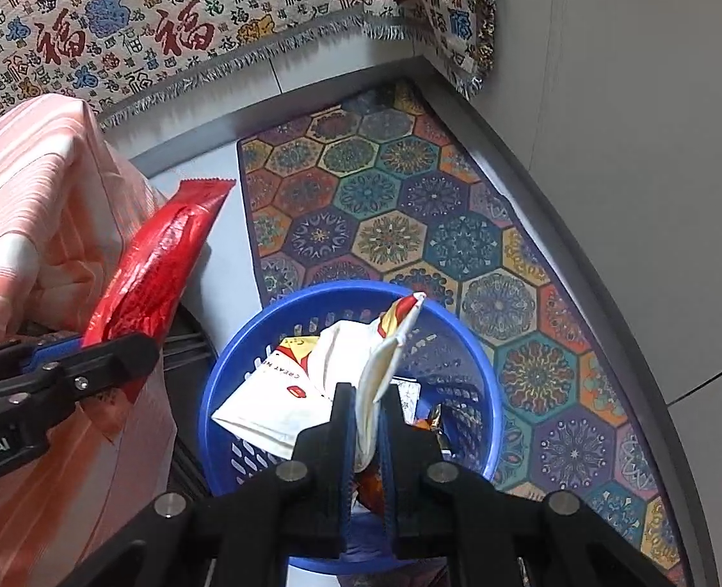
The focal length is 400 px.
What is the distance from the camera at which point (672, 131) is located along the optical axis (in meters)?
0.260

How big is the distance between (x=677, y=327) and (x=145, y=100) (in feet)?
3.350

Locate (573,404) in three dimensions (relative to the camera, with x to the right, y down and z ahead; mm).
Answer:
(308, 162, 497)

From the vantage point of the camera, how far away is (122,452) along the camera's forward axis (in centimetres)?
27.3

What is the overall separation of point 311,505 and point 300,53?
90.1cm

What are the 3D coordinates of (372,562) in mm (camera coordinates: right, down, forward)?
(8, 195, 238)

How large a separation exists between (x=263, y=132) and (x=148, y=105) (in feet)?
1.008

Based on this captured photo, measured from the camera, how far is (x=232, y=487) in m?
0.307

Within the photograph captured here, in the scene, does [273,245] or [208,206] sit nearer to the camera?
[208,206]

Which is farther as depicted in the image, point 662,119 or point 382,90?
point 382,90

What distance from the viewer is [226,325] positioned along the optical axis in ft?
2.181

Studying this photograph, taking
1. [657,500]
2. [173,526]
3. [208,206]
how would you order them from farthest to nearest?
[657,500], [208,206], [173,526]

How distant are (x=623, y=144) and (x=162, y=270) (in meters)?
0.445

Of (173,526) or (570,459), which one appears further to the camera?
(570,459)

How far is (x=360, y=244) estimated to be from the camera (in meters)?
0.699

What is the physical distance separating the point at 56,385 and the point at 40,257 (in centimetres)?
17.1

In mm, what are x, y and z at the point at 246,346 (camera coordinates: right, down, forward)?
(-108, 50, 358)

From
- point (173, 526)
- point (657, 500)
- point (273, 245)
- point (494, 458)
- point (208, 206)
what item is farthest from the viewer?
point (273, 245)

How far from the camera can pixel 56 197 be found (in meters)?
0.224

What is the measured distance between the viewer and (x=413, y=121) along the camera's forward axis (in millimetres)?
851

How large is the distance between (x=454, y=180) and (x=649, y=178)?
0.450m

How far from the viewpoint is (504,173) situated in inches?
27.31

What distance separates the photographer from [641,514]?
0.387 metres
